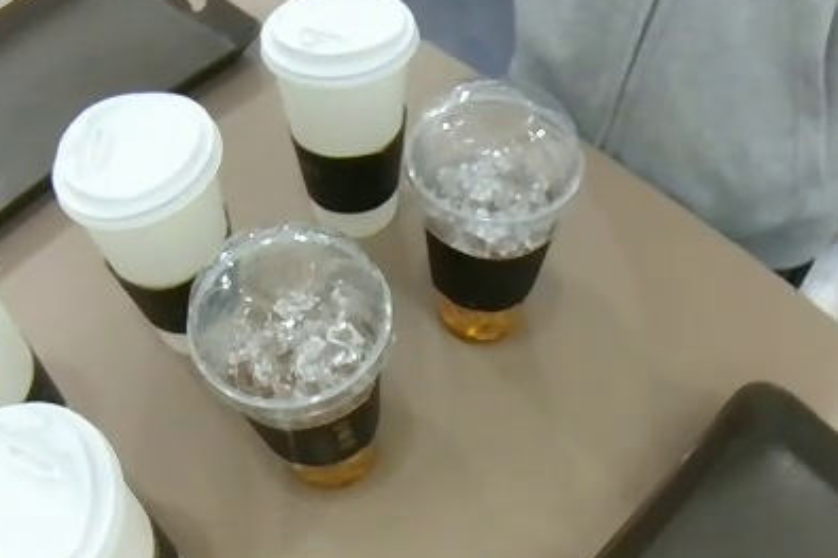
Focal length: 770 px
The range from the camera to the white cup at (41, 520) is 263 millimeters.
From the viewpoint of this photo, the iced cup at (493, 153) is 352 millimeters away.
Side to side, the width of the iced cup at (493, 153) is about 78 millimeters.
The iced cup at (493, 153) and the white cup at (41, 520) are 254 millimeters apart.
